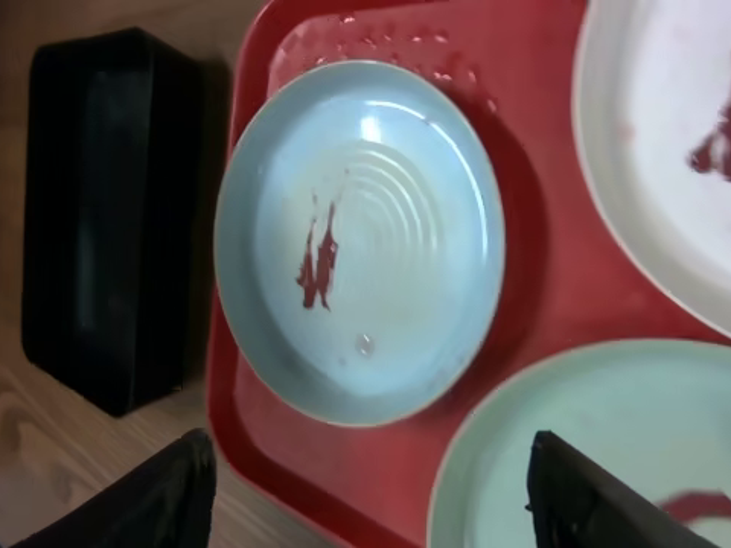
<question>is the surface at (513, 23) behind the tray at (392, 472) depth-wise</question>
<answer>No</answer>
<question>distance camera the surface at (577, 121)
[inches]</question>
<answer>7.0 in</answer>
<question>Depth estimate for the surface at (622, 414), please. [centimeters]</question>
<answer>19.0 cm</answer>
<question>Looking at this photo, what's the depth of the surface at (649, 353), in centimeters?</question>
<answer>17.5 cm</answer>
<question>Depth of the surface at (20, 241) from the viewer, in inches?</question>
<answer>20.8 in</answer>
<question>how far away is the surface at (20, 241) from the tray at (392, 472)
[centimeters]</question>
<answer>48.6 cm</answer>
